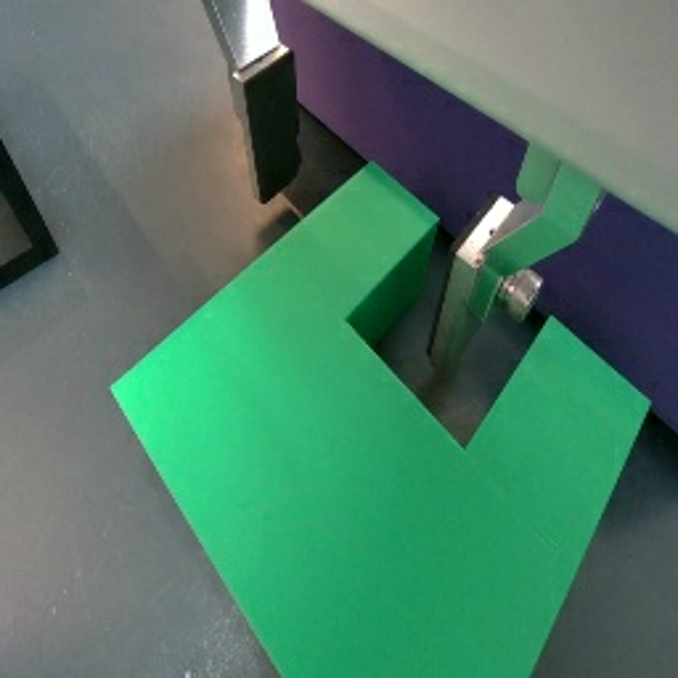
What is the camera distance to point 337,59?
17.2cm

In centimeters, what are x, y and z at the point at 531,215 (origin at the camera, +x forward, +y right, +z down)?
(9.2, 4.5, -2.1)

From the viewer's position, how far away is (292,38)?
186 millimetres

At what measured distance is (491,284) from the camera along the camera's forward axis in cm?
10.8

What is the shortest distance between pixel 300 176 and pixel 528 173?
4.40 inches

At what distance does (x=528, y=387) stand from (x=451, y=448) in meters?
0.026

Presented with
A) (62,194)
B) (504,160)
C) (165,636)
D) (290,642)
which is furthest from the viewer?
(62,194)

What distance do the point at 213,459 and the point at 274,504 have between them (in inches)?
0.65

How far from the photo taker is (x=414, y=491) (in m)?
0.094

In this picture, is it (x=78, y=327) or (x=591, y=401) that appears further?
(x=78, y=327)

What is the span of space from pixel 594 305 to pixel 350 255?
0.081m

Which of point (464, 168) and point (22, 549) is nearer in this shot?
point (22, 549)

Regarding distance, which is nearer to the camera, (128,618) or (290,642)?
(290,642)

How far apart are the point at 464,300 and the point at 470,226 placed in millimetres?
15

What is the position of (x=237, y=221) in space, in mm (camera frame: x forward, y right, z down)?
(171, -39, -36)

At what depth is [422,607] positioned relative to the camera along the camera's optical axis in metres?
0.083

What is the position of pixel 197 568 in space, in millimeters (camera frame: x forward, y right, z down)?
(113, -37, 47)

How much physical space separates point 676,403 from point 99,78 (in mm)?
269

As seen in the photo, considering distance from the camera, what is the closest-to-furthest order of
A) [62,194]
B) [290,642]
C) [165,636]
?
[290,642] < [165,636] < [62,194]

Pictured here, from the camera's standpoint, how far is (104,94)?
0.205 metres

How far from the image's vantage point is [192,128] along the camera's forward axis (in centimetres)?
19.6

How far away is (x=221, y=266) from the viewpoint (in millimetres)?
160

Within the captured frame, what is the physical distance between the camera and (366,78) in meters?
0.164
